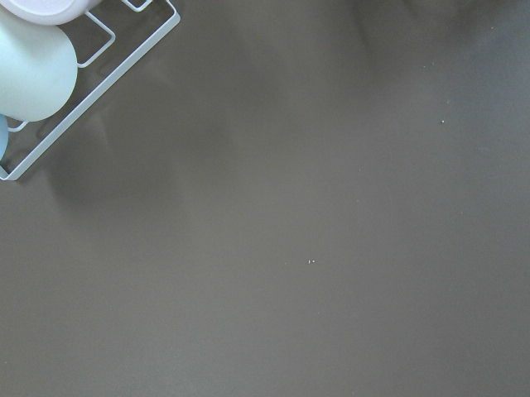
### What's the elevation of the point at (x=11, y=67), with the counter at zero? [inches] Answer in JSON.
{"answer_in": 4.9}

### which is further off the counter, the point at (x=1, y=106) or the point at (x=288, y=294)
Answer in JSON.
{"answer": "point at (x=1, y=106)"}

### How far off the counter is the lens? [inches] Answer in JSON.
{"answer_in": 14.2}

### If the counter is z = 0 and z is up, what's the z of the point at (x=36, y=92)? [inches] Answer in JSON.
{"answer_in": 4.1}

